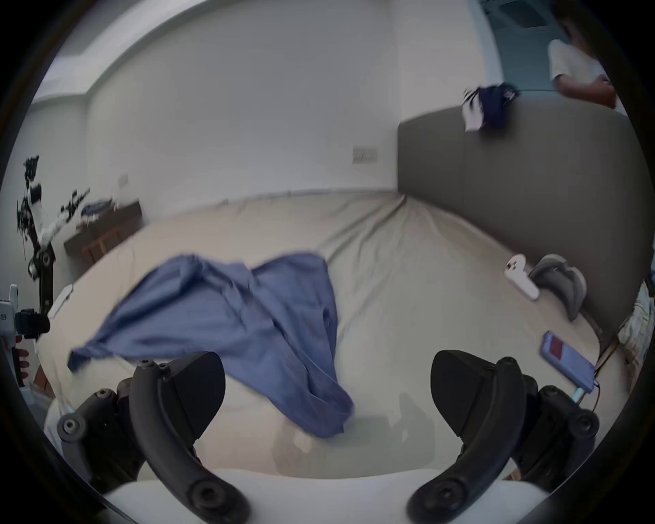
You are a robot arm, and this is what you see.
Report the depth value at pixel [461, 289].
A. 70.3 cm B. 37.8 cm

B.

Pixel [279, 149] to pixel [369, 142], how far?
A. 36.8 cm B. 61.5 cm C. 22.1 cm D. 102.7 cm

B.

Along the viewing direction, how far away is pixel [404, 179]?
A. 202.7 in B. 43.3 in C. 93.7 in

B.

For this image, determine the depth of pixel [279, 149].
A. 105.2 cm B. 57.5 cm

A.

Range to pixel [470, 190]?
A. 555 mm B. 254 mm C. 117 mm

A.

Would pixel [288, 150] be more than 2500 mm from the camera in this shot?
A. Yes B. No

B.

